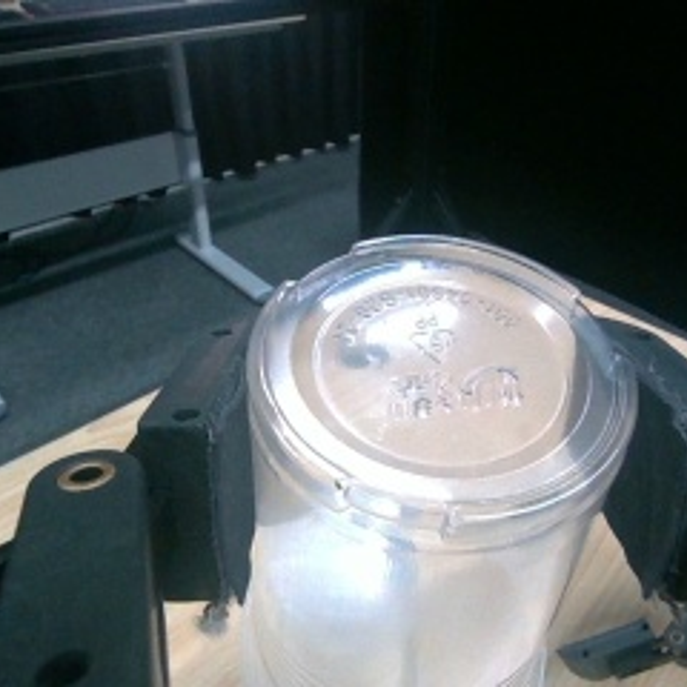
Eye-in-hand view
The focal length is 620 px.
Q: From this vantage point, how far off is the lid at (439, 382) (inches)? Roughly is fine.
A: around 4 inches
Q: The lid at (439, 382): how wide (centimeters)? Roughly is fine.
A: around 5 centimeters
